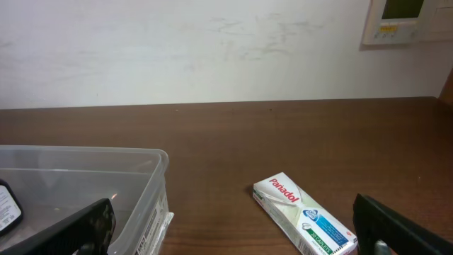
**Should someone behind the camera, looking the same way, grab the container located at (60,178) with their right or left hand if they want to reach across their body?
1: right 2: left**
1

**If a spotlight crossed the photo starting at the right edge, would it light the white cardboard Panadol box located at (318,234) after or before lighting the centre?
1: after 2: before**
2

